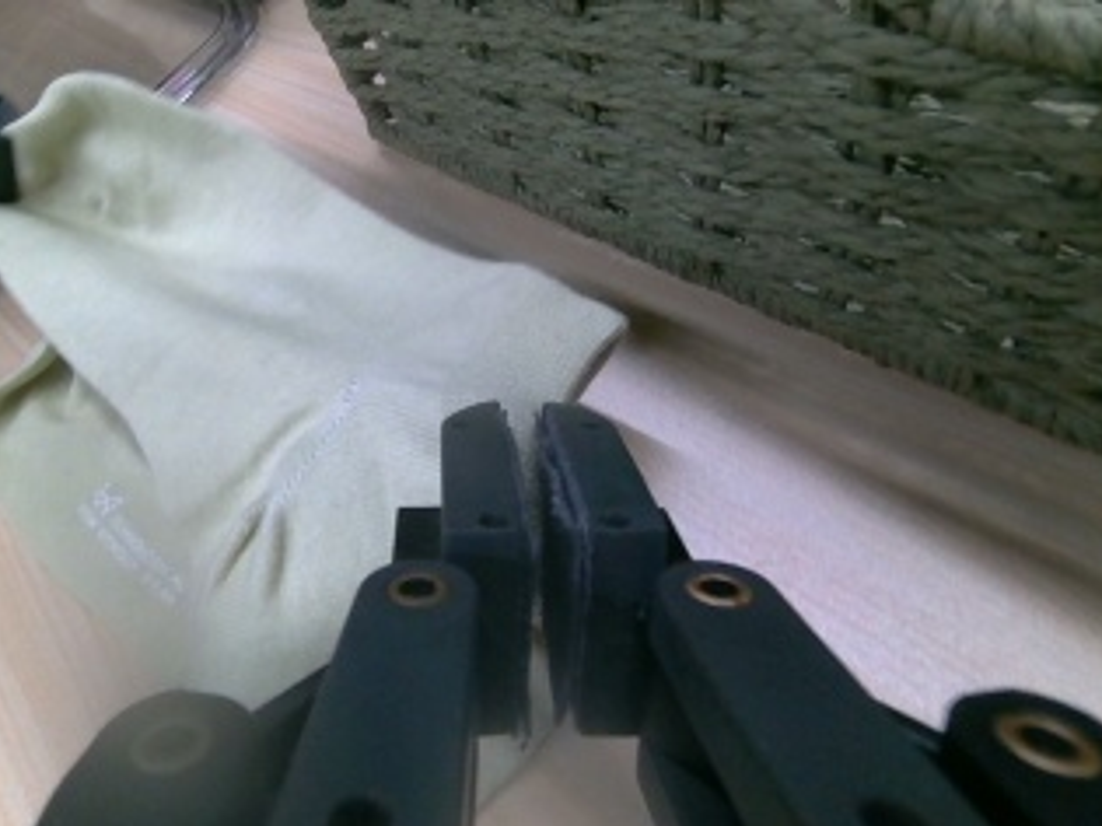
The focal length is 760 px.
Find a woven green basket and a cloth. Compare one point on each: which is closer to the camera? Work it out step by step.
Woven green basket: pixel (893, 166), depth: about 10.9 cm
Cloth: pixel (204, 446), depth: about 16.9 cm
Comparison: 10.9 < 16.9
Closer: woven green basket
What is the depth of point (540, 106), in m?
0.156
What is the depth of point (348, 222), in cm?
19.2
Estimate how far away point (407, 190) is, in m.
0.212
